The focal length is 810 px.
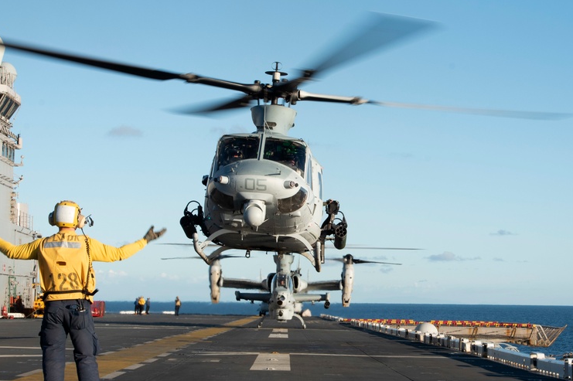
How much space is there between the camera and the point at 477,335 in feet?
249

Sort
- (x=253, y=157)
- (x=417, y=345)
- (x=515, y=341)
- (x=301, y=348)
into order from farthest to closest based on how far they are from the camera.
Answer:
(x=515, y=341) > (x=417, y=345) > (x=301, y=348) > (x=253, y=157)

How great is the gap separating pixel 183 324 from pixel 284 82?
1201 inches

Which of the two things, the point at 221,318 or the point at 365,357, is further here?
the point at 221,318

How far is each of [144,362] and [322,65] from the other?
25.5ft

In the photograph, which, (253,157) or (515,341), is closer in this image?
(253,157)

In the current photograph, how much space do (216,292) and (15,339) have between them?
25.2ft

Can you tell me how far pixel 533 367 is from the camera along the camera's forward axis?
18712 millimetres

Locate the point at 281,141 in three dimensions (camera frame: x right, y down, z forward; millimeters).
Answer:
(-127, -1311, 21809)

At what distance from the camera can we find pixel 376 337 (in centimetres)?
3751

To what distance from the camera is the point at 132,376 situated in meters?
14.7

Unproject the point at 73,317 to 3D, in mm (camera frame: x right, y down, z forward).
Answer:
(-2361, 1408, 8947)

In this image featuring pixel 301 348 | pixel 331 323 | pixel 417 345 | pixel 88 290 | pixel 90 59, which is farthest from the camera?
pixel 331 323

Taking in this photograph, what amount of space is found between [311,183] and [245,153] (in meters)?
2.06

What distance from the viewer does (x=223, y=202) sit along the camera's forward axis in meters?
20.8

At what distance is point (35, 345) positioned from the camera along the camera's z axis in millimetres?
23763

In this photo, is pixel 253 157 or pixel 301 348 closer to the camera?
pixel 253 157

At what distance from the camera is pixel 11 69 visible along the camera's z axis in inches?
2470

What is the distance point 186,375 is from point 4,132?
52689mm

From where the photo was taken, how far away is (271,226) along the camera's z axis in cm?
2163

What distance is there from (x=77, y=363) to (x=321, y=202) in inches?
599

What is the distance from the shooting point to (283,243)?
2293cm

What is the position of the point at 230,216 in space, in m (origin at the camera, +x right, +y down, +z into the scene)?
(-1.47, 0.66, 21.11)
